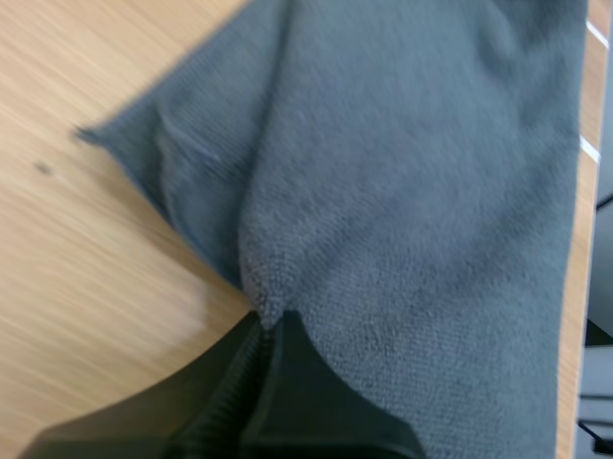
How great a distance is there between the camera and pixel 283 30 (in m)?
0.188

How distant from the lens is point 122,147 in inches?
5.60

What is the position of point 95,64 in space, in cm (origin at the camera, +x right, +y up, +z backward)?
(-8.2, 6.5, -15.4)

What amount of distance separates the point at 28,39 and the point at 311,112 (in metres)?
0.109

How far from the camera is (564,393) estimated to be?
0.199 metres

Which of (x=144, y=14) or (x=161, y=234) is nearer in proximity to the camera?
(x=161, y=234)

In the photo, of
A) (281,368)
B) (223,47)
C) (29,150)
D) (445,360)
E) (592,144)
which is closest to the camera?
(281,368)

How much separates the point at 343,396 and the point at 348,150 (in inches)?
4.55

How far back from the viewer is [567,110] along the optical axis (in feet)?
0.794

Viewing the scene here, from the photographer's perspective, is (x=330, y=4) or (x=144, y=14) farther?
(x=330, y=4)

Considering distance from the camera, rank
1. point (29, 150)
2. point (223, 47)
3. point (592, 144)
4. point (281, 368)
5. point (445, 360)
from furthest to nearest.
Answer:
point (592, 144)
point (223, 47)
point (445, 360)
point (29, 150)
point (281, 368)

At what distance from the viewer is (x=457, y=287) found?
0.162 m

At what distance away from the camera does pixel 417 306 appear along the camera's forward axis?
155 millimetres

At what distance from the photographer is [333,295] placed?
14.2cm

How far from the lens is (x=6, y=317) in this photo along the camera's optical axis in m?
0.116

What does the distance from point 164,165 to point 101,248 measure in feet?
0.120

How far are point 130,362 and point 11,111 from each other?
9.5cm

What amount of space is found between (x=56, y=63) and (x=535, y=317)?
22.8cm

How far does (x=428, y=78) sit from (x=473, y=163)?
0.168ft

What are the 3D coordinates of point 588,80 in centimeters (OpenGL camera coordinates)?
(24.1, 12.8, -32.7)

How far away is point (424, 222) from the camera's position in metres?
0.167

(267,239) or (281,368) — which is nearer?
(281,368)

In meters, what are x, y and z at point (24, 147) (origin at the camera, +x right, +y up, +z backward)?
(-0.095, 0.028, -0.133)
